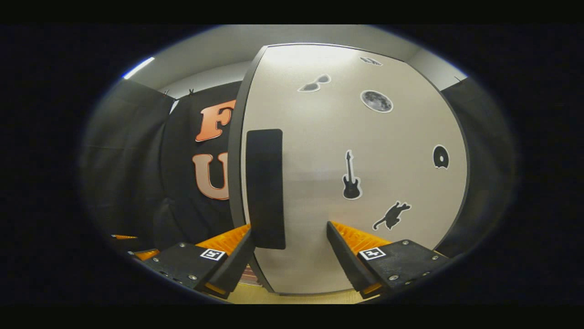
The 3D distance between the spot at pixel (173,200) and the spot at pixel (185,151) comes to 16.3 inches.
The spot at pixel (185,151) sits 33.1 inches from the camera.
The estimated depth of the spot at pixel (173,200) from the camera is 27.2 inches.
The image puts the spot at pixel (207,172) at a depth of 32.9 inches.
